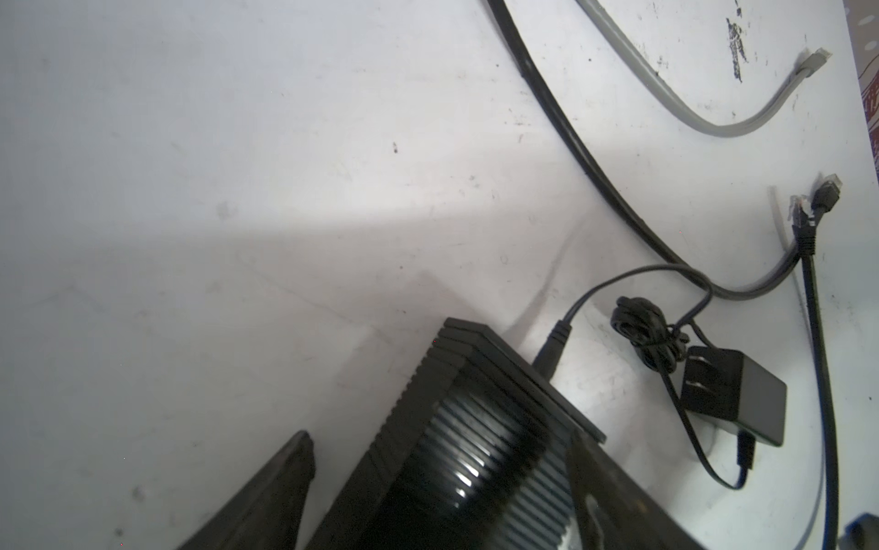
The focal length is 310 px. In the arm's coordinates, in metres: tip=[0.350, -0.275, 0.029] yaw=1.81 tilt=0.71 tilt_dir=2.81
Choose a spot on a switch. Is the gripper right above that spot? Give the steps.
Switch: at (475, 453)
Spot straight below the gripper: (435, 446)
Gap right in the picture ≈ 0.010 m
Gap up in the picture ≈ -0.001 m
Picture right, in the arm's axes = (cos(yaw), sin(yaw)) = (cos(1.81), sin(1.81)) = (-0.237, 0.972)
Picture up, in the arm's axes = (-sin(yaw), cos(yaw)) = (-0.972, -0.237)
Move = gap right × picture right + gap up × picture up = 0.010 × (-0.237, 0.972) + (-0.001) × (-0.972, -0.237) = (-0.001, 0.010) m
New position = tip + move = (0.350, -0.275) + (-0.001, 0.010) = (0.349, -0.265) m
Distance to move = √((-0.001)² + 0.010²) = 0.010 m
Lined up (within 0.02 m)? 0.010 < 0.02, so yes
